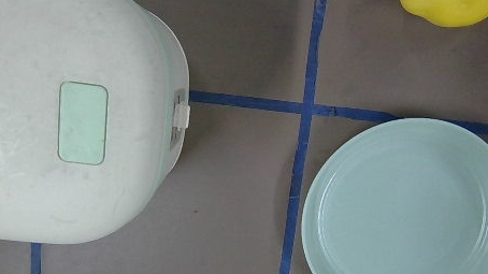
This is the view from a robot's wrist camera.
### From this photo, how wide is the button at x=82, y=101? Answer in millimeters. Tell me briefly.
The estimated width of the button at x=82, y=101 is 25 mm.

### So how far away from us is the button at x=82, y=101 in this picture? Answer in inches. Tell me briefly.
The distance between the lens and the button at x=82, y=101 is 10.7 in.

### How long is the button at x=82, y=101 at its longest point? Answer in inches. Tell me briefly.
Judging from the image, the button at x=82, y=101 is about 1.7 in long.

